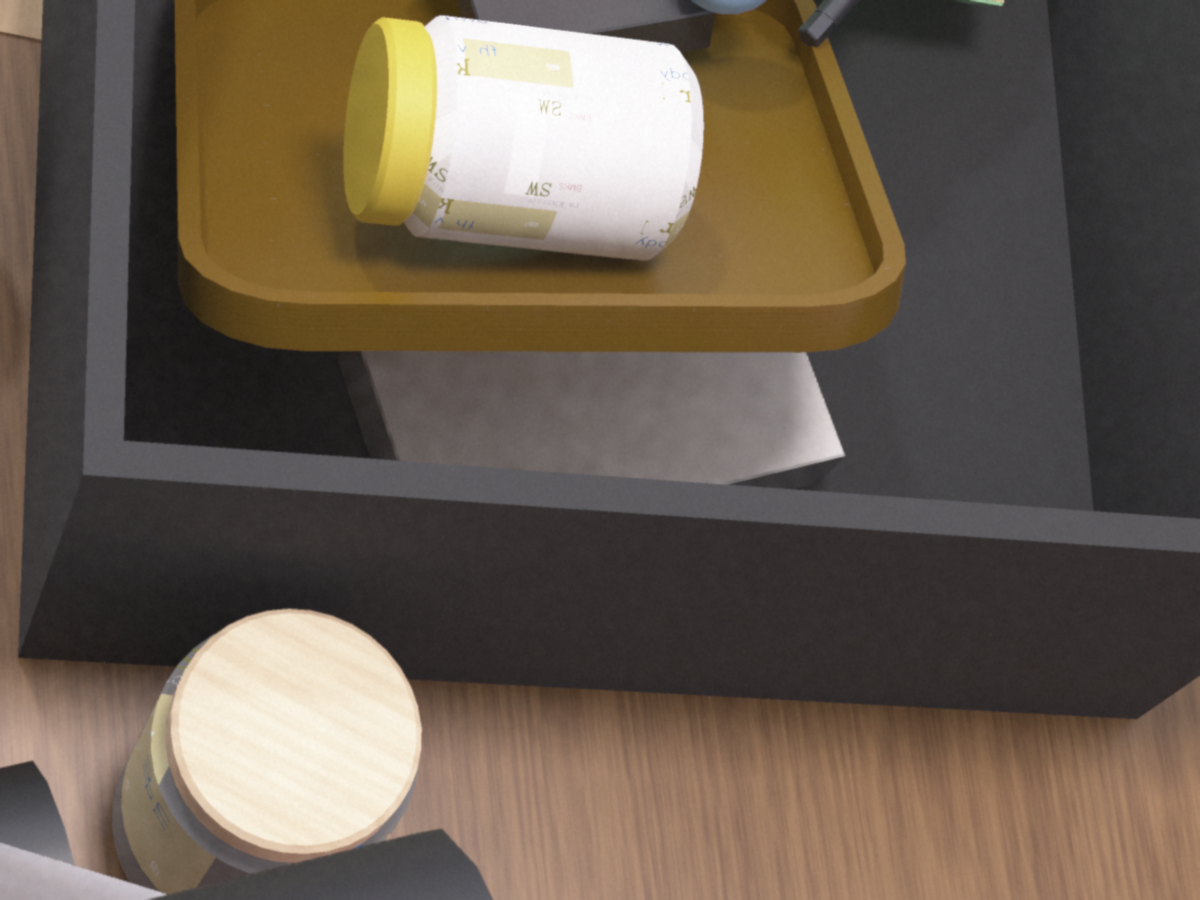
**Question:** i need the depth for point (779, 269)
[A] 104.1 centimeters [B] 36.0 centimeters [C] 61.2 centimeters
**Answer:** A

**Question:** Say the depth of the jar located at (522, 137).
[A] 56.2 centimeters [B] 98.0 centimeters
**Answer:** B

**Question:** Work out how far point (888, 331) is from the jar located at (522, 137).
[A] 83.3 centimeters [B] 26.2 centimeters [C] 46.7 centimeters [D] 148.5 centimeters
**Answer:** B

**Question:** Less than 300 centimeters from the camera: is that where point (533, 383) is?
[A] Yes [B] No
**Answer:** A

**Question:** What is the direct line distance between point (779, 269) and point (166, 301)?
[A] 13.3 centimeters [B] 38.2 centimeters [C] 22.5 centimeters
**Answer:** C

